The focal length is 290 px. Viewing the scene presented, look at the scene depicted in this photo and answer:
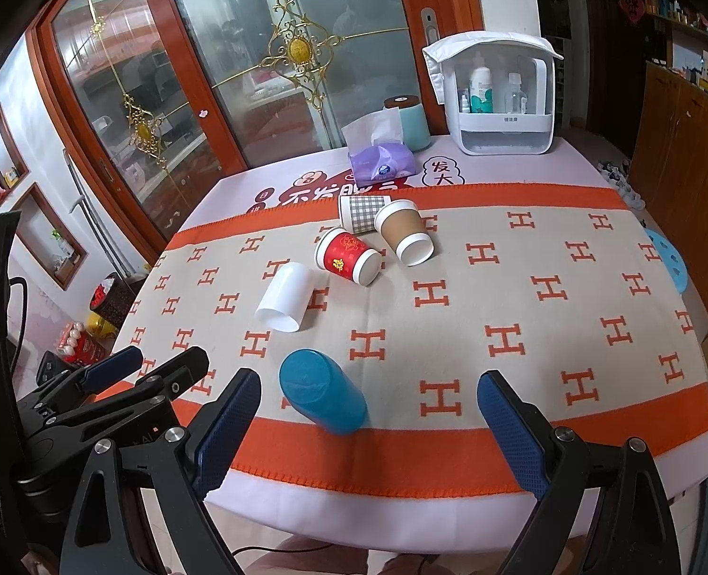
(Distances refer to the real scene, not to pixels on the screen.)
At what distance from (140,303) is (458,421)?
2.505ft

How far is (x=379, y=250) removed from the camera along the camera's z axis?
0.494 metres

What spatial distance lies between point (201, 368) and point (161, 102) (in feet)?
3.921

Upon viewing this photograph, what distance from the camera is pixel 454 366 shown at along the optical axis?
333mm

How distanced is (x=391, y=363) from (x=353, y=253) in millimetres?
163

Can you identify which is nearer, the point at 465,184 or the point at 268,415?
the point at 268,415

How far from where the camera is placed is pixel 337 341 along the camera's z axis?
1.316ft

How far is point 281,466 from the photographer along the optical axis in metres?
0.303

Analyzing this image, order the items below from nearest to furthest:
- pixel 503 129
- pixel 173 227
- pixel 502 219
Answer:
pixel 502 219 < pixel 503 129 < pixel 173 227

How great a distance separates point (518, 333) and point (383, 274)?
225 millimetres

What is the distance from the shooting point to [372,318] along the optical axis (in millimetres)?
410

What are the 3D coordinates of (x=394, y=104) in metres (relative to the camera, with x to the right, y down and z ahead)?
(0.096, -0.468, 0.627)

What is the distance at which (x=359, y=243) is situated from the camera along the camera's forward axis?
43.0cm

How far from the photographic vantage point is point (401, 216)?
1.439 ft

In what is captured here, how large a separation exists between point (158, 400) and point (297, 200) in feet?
2.126

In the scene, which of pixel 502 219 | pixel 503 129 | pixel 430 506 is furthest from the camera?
pixel 503 129

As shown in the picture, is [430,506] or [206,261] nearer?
[430,506]

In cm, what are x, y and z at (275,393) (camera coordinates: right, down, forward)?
(-11.0, 14.6, 37.2)

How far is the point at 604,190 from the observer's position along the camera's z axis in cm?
45.4

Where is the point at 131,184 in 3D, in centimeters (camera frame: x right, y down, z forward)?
(-115.2, -53.6, 109.9)

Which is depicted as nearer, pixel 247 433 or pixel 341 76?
pixel 247 433

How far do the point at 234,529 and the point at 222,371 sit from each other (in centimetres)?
27.4

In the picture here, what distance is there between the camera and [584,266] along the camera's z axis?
36.1 cm
